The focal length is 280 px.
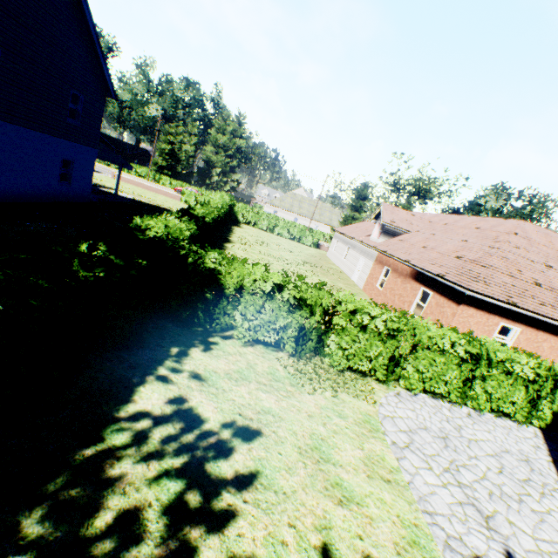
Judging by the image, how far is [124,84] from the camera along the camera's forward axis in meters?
74.6

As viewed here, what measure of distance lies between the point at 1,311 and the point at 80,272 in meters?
1.47

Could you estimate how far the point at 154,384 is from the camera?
5.59 m

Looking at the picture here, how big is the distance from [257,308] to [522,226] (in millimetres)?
16920

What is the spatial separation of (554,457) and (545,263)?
33.6 feet

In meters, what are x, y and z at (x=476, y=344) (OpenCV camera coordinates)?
(6.20, 2.07, 8.76)

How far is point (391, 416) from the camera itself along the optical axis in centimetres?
731

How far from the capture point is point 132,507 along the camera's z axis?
354cm

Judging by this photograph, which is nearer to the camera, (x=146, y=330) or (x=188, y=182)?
(x=146, y=330)

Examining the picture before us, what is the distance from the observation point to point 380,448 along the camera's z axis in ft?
19.8

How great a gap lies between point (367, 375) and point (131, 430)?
22.7 ft

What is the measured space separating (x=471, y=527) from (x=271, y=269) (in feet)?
48.8

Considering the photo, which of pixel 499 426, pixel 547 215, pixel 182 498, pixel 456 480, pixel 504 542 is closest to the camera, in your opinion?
pixel 182 498

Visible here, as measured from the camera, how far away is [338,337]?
8.41 metres

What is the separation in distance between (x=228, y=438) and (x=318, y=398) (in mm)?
2735

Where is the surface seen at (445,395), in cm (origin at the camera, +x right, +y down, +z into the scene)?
(529, 369, 884)

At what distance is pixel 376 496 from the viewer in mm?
4883

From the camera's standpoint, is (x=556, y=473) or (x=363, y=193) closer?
(x=556, y=473)

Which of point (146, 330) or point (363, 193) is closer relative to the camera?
point (146, 330)

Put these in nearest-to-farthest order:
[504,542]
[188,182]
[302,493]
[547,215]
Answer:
[302,493]
[504,542]
[547,215]
[188,182]

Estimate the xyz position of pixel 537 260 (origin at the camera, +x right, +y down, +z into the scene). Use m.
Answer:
(13.18, -0.96, 14.23)

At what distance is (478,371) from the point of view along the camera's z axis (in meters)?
8.68

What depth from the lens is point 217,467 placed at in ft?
14.5
